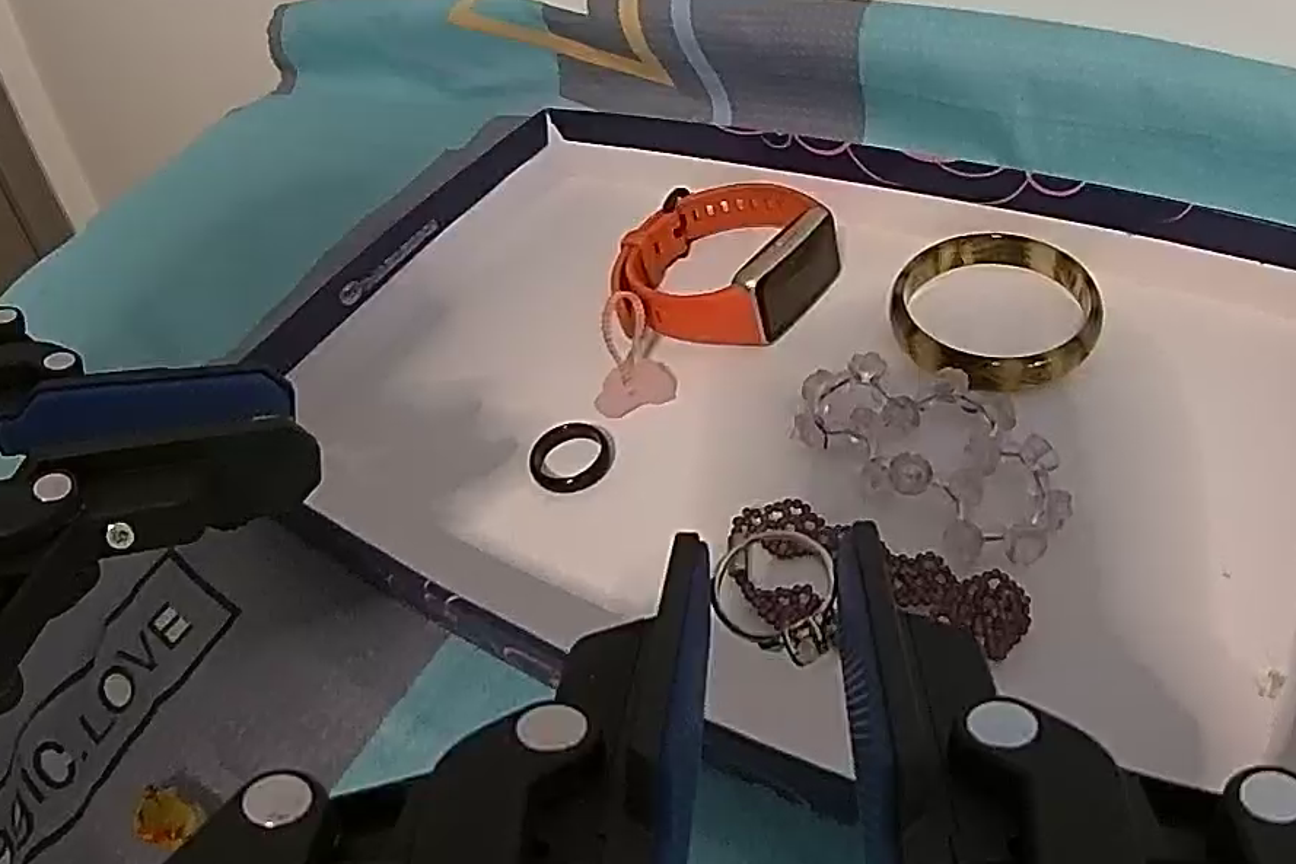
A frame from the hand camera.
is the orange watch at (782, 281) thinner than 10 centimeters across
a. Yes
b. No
a. Yes
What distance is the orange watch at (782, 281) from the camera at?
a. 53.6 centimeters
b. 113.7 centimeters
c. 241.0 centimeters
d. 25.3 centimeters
d. 25.3 centimeters
